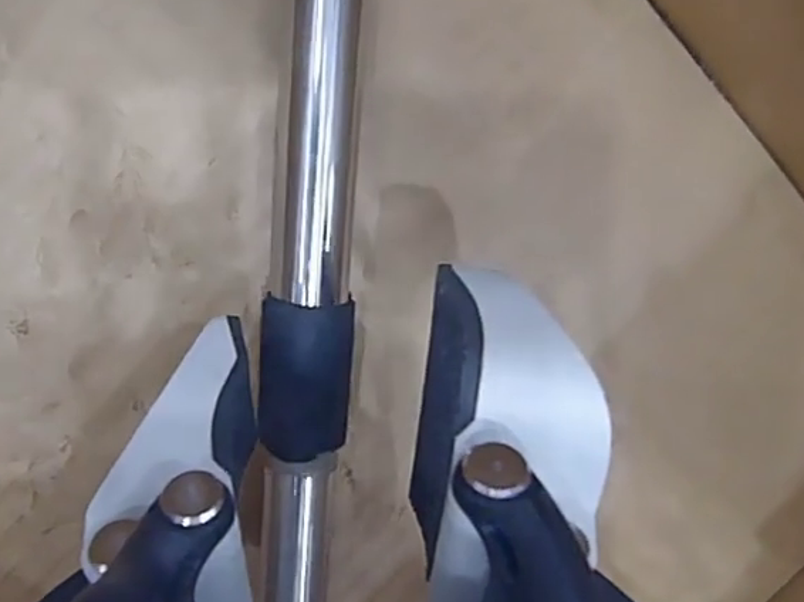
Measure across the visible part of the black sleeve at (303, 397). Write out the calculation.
True span ≈ 3.4 cm
Edge pixels: (299, 462), (309, 306)
Apparent span = √((309 − 299)² + (462 − 306)²) = 156 px
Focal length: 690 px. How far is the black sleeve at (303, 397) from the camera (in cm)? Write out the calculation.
Depth = focal length × true span ÷ apparent span = 690 × 3.4 ÷ 156 = 15.0 cm
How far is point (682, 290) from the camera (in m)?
0.17
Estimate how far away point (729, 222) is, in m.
0.17
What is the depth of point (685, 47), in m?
0.16
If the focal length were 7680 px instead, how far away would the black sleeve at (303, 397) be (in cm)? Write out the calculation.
Depth = focal length × true span ÷ apparent span = 7680 × 3.4 ÷ 156 = 167.4 cm
